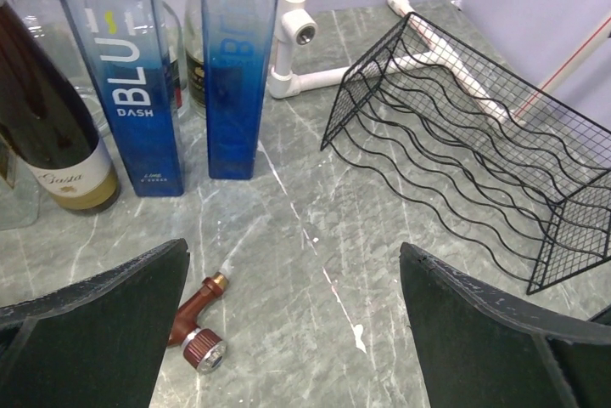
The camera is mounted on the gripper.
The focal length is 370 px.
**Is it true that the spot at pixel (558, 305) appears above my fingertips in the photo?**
No

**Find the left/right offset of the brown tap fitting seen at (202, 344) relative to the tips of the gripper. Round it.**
Left: 0.10 m

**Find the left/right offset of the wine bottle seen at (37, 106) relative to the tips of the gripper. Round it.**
Left: 0.22 m

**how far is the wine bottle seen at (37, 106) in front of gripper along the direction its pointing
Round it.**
0.18 m

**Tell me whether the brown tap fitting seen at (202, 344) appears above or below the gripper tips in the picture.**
Below

